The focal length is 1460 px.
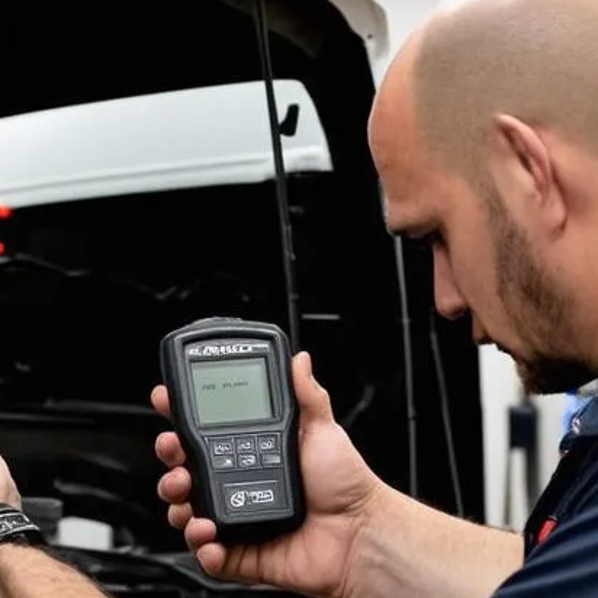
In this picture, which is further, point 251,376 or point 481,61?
point 251,376

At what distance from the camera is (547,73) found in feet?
3.91

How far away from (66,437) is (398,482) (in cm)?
83

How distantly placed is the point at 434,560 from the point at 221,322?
0.35m

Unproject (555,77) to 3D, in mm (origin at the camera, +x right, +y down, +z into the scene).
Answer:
(200, -172, 1188)

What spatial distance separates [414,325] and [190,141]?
19.8 inches

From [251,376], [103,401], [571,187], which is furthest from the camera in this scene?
[103,401]

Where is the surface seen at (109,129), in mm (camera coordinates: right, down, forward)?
(-322, -285, 2498)

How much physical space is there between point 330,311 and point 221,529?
85 cm

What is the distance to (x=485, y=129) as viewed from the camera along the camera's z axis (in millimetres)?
1205

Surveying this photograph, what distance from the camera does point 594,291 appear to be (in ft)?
3.86

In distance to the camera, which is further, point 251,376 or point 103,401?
point 103,401

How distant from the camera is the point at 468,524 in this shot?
163 cm

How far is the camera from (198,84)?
91.4 inches

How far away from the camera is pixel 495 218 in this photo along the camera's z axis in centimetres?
120

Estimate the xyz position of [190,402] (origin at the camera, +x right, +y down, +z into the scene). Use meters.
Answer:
(-0.11, 0.11, 1.53)

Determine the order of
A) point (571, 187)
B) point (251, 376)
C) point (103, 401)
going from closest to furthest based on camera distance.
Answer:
1. point (571, 187)
2. point (251, 376)
3. point (103, 401)

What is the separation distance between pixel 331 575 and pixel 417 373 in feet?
2.36

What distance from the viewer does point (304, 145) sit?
2.27m

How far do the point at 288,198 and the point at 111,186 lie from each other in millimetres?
514

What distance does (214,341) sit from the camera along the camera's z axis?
1.56 m

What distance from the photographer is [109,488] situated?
2755 mm
